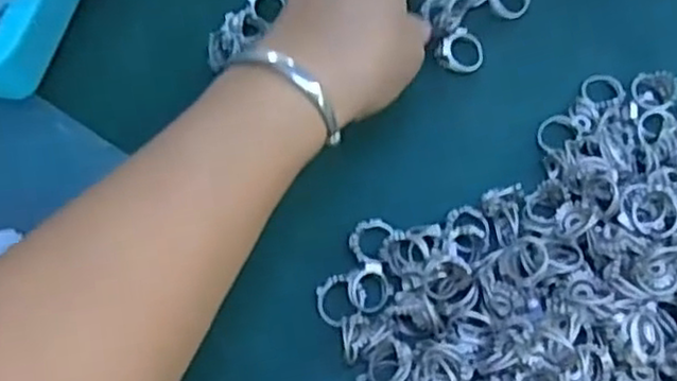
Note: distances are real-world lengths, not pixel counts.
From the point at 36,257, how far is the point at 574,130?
246 mm

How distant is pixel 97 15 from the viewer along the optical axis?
0.404 meters

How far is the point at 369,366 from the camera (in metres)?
0.328

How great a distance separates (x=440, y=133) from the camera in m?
0.380

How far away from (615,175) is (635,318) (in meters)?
0.067

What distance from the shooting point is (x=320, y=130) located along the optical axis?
0.925 ft

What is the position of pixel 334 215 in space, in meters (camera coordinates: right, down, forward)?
(0.000, 0.012, 0.357)

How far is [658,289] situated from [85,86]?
11.80 inches

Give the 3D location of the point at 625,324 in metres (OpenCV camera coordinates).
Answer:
(0.120, 0.055, 0.293)

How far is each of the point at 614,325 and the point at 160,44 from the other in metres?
0.264

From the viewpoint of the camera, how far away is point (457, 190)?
0.379 meters

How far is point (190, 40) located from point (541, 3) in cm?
18.9

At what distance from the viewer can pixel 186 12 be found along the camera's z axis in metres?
0.395

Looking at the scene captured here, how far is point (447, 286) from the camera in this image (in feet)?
1.090

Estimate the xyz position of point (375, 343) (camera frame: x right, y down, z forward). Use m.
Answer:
(0.018, 0.068, 0.331)

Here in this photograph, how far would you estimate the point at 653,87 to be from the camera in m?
0.356

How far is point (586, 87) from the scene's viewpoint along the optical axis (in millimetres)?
362
